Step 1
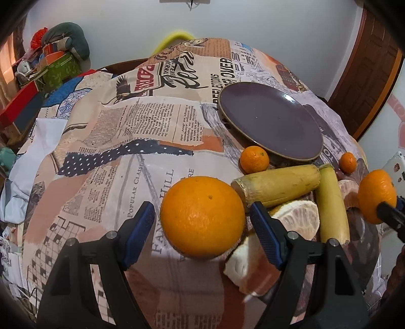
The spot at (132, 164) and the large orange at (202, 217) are 0.10 meters apart.
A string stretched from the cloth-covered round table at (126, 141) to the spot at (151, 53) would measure 1.40 meters.
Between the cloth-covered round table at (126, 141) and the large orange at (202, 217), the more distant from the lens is the cloth-covered round table.
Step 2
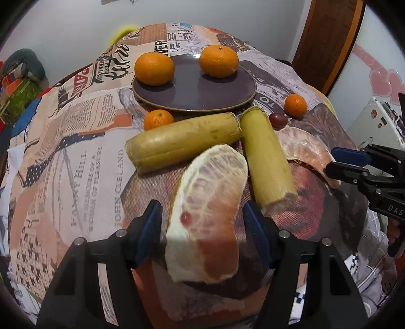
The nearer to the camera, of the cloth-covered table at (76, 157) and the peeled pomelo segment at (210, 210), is the peeled pomelo segment.
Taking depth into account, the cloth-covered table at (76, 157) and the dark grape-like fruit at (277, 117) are 0.24 meters apart.
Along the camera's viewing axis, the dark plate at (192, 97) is 0.20 meters out.
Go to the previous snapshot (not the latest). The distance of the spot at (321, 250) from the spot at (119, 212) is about 0.15 meters.
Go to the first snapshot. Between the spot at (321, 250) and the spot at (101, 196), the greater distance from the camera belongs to the spot at (101, 196).
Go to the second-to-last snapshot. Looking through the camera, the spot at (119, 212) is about 0.12 meters away.
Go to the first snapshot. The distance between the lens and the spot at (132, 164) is 0.15 meters.
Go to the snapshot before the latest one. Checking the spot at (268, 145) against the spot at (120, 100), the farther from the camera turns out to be the spot at (120, 100).
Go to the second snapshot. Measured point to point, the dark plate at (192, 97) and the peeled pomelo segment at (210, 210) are 0.16 meters apart.
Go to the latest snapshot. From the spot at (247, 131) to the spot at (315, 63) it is 2.21 meters.
